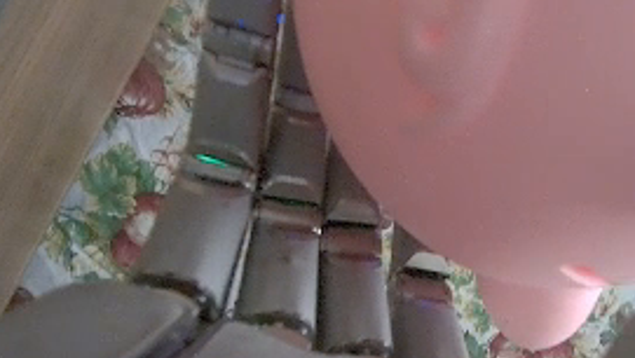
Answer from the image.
What's the spatial distance between pixel [85, 235] and pixel [31, 136] (centimetres)? Number only.
20.1

does the camera sit more than 110 centimetres from pixel [85, 235]
Answer yes or no.
No

Does the camera see pixel [59, 260] from a shorter distance than pixel [3, 204]? Answer yes or no.
No

How far does pixel [469, 326] lie from the point of view of this shot (centimetres)? Number only.
66.8

How far does the camera sit from pixel [31, 136] (centimetres)? Number only.
50.5

Depth of pixel [3, 202] from the viewer (centimetres)? Number only.
52.9

Guess how far pixel [118, 36] is from the lens. Use centimetres. Number only.
54.6

